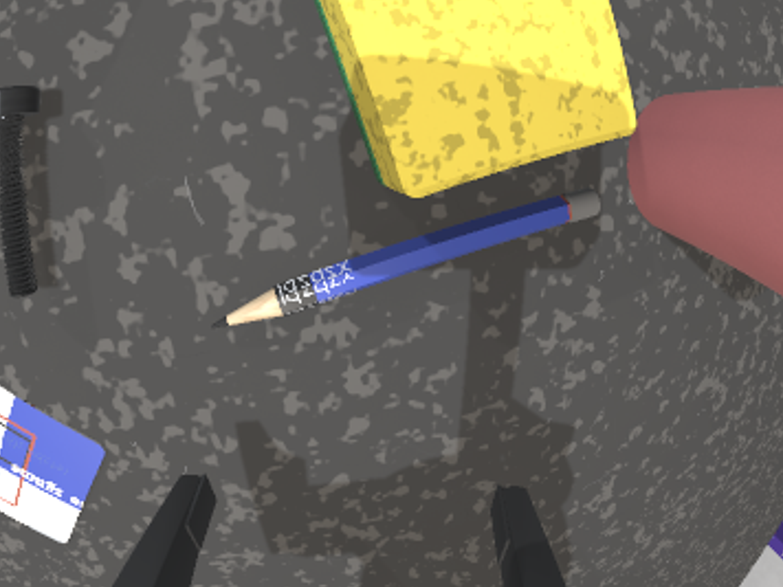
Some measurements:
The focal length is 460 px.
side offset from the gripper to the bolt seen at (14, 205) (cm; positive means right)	-7.6
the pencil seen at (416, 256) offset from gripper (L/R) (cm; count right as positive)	1.5
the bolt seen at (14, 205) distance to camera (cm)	7.7
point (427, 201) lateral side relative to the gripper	right
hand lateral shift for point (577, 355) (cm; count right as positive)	7.0
